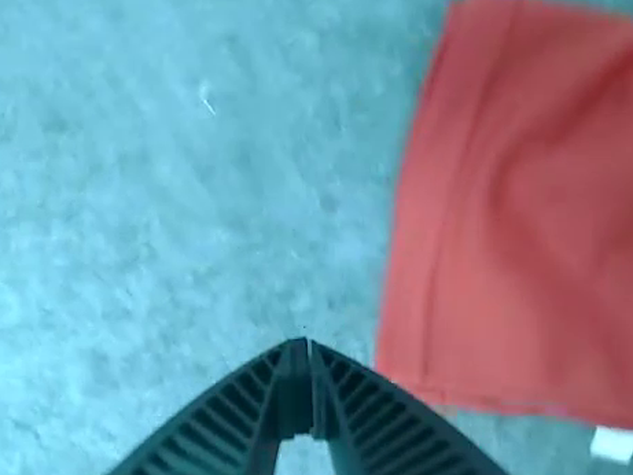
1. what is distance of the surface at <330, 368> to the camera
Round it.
12 centimetres
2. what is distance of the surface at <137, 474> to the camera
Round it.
9 centimetres
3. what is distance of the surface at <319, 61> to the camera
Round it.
24 centimetres
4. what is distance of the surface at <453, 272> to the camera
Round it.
23 centimetres
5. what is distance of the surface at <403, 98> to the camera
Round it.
23 centimetres
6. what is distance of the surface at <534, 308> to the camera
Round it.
23 centimetres
